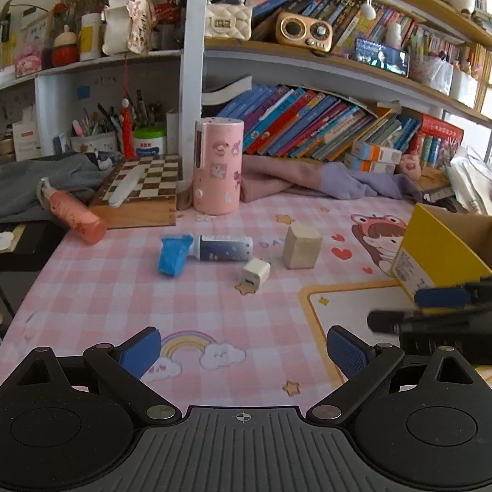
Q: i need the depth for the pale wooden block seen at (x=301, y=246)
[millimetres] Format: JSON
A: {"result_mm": 363}
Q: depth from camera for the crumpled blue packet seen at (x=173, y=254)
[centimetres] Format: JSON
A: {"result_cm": 34.1}
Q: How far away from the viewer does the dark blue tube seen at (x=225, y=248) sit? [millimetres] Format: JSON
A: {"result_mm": 368}
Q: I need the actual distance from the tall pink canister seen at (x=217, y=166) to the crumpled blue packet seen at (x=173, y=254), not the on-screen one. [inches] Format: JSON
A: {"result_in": 7.1}
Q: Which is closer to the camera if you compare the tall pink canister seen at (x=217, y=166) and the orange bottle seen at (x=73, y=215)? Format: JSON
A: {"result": "orange bottle"}
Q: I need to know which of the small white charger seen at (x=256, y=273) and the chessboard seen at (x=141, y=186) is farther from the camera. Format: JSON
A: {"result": "chessboard"}
